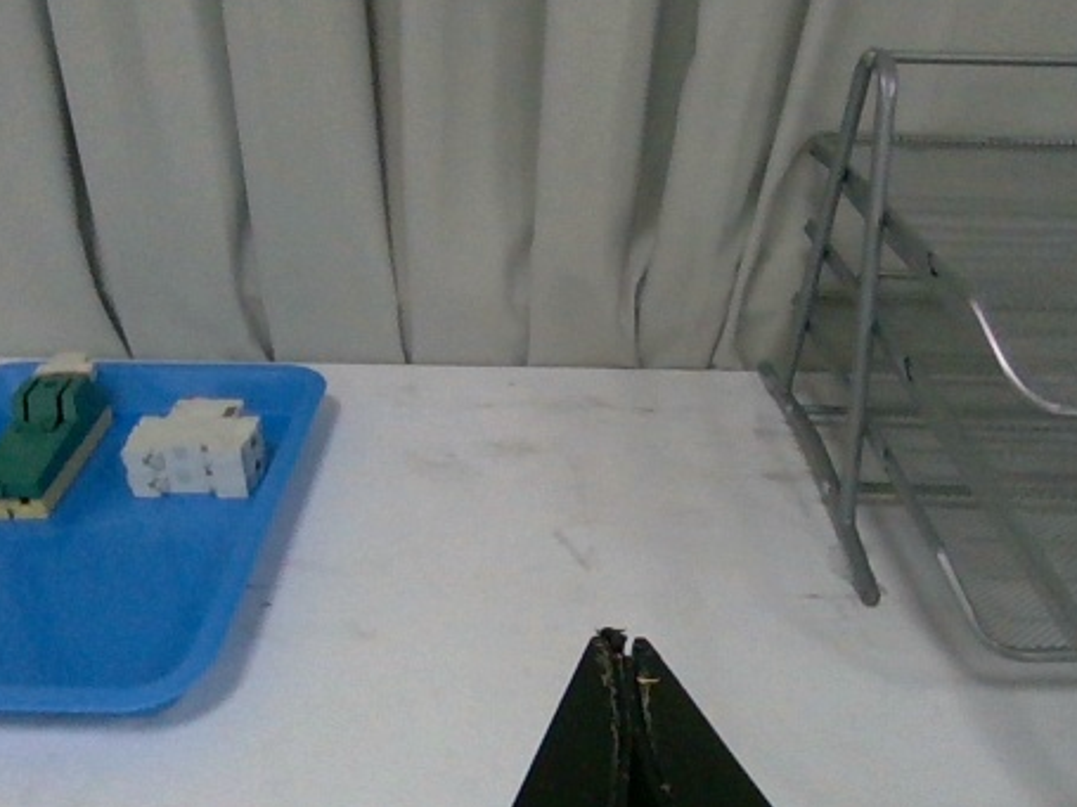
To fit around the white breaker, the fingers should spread 8 cm.
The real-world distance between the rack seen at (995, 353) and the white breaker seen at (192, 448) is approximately 44 cm.
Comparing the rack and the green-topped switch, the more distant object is the green-topped switch.
